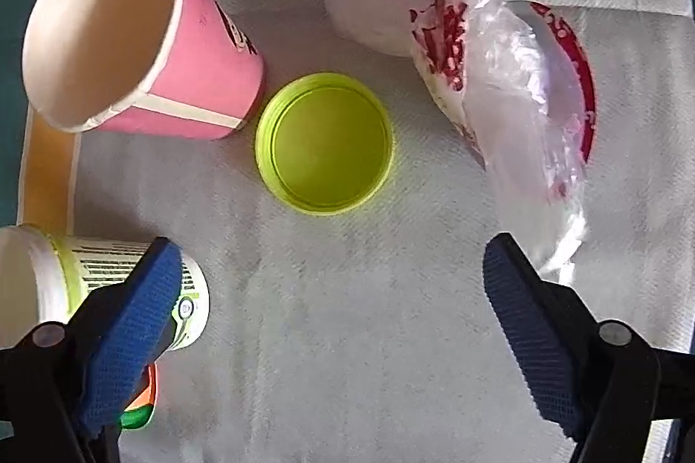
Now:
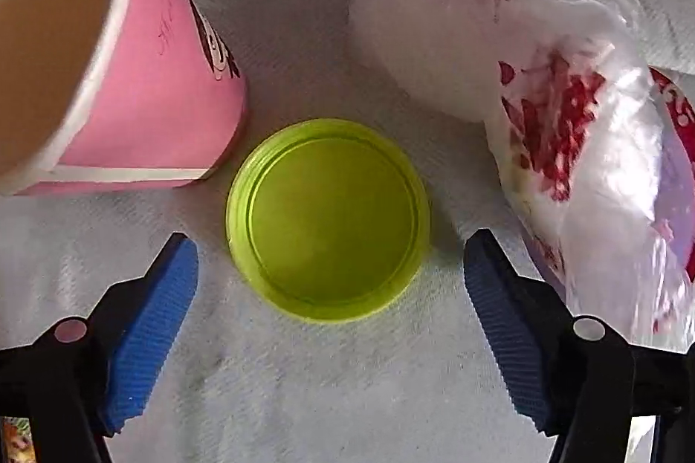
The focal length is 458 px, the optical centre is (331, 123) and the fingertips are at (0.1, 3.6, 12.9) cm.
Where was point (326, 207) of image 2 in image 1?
[323, 135]
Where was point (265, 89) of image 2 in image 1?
[275, 60]
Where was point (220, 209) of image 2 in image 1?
[249, 147]
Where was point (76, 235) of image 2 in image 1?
[147, 177]
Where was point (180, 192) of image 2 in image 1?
[221, 140]
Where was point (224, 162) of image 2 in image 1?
[251, 115]
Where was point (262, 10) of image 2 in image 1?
[267, 6]
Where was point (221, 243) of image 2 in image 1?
[252, 170]
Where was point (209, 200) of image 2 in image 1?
[242, 142]
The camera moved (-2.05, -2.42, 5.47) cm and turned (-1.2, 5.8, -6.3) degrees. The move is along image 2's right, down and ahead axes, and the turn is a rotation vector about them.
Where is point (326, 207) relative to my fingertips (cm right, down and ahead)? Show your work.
In image 1: (323, 135)
Lens distortion: small
Without the rotation = (323, 135) rotated by (1.2, -5.8, 6.3) degrees = (276, 122)
Shift in y = 122 - 207 = -85 px
Pixels from centre = 122 - 123 = -1 px
Depth = (focal length · move down - pixels from centre · move ahead) / shift = (458 · (-2.42) - (-1) · 5.47) / (-85) = (-1108.36 - (-5.47)) / (-85) = -1102.89 / (-85) = 13.0 cm
Right of the camera = (x - centre x) · depth / focal length = (326 - 331) · 13.0 / 458 = -0.1 cm
Down from the camera = (y - centre y) · depth / focal length = (207 - 123) · 13.0 / 458 = 2.4 cm
From the fingertips = (right, down, depth) - fingertips = (-0.1, 2.4, 13.0) - (0.1, 3.6, 12.9) = (-0.2, -1.2, 0.1) cm
Would closing now pinch that exact spot? maybe
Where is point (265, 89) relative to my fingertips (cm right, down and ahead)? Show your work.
In image 1: (275, 60)
Lens distortion: small
Without the rotation = (275, 60) rotated by (1.2, -5.8, 6.3) degrees = (235, 41)
Shift in y = 41 - 89 = -48 px
Pixels from centre = 41 - 123 = -82 px
Depth = (focal length · move down - pixels from centre · move ahead) / shift = (458 · (-2.42) - (-82) · 5.47) / (-48) = (-1108.36 - (-448.54)) / (-48) = -659.82 / (-48) = 13.7 cm
Right of the camera = (x - centre x) · depth / focal length = (265 - 331) · 13.7 / 458 = -2.0 cm
Down from the camera = (y - centre y) · depth / focal length = (89 - 123) · 13.7 / 458 = -1.0 cm
From the fingertips = (right, down, depth) - fingertips = (-2.0, -1.0, 13.7) - (0.1, 3.6, 12.9) = (-2.1, -4.6, 0.8) cm
Would closing now pinch that exact spot? no
